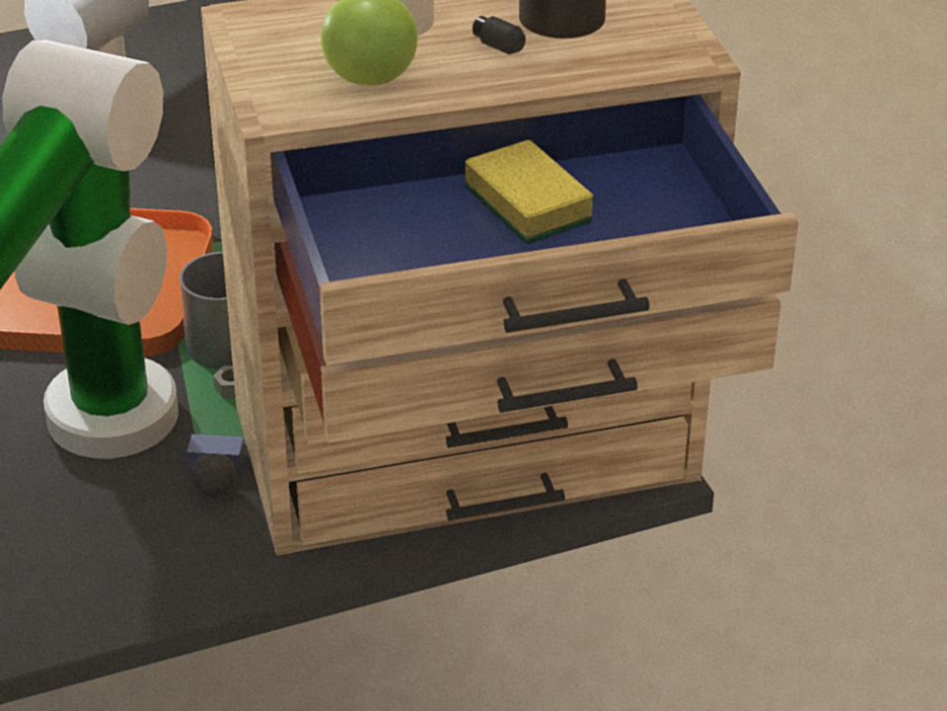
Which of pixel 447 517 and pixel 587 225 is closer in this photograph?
pixel 587 225

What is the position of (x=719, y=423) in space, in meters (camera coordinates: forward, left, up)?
(3.040, -0.369, -0.101)

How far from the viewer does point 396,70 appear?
1657mm

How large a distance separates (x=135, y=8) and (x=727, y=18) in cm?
189.6

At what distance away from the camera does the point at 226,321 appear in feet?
6.828

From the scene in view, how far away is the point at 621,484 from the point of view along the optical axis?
194.5 cm

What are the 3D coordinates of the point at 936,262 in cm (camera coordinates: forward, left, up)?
(337.0, -77.0, 15.5)

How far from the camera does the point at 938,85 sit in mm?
3821

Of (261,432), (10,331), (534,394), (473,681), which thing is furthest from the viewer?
(473,681)

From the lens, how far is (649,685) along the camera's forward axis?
262.4 centimetres

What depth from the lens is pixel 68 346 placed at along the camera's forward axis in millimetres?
1965

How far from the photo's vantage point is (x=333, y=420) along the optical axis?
5.189 ft

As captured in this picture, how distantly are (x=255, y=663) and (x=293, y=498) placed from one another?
787 mm

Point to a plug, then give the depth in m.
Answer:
(499, 34), 1.712 m

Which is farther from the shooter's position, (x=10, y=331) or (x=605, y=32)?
(x=10, y=331)

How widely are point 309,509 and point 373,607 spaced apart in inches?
35.28

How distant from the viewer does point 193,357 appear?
6.982ft

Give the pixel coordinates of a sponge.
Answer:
[529, 192]

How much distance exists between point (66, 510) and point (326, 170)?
1.565ft
